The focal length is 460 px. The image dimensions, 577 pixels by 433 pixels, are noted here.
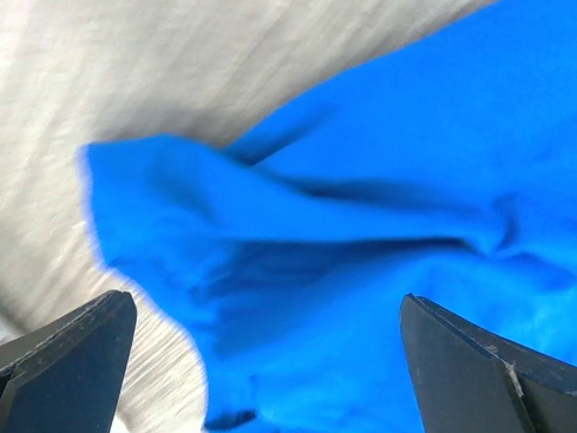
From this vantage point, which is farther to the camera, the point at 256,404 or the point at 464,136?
the point at 256,404

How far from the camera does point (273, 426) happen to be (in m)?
0.263

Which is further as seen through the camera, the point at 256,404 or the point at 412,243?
the point at 256,404

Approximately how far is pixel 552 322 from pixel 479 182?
6.8 centimetres

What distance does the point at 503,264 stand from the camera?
0.175 meters

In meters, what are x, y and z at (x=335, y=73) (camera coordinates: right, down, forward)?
(0.018, -0.056, 0.184)

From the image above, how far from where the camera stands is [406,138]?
172 mm

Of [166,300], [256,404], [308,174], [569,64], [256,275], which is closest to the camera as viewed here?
[569,64]

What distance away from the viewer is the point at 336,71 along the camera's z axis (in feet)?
0.603

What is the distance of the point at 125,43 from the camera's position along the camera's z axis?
202 millimetres

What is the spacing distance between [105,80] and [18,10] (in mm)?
49

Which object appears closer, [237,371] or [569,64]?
[569,64]

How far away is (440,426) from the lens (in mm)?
113

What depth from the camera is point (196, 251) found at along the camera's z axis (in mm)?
212

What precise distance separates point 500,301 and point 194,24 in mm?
166

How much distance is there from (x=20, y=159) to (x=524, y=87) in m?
0.240

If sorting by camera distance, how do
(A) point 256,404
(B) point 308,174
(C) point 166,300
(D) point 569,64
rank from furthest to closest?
(A) point 256,404 → (C) point 166,300 → (B) point 308,174 → (D) point 569,64

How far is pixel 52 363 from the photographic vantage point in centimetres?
9.0

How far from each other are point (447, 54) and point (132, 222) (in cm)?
14.3

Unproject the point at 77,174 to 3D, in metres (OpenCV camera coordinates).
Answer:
(-0.110, -0.022, 0.239)

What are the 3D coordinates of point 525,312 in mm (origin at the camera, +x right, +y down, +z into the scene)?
(93, 38, 181)

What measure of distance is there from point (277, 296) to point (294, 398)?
63 mm

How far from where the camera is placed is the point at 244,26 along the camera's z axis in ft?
0.610
